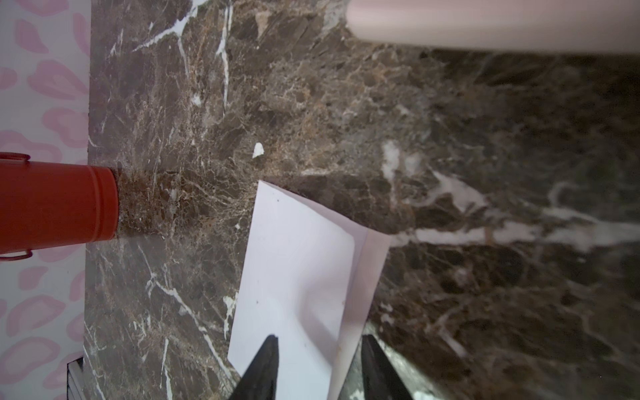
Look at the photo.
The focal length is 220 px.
Guess how far pixel column 424, row 136 is from the lens. (Unit: centimeters) A rough figure will do.
9 cm.
What's the depth of pixel column 563, row 135 in this frame (centimeters)? A rough figure will do.
7 cm.
How far is pixel column 400, row 298 to pixel column 563, row 189 (centimeters)? A rough figure will do.
7 cm.
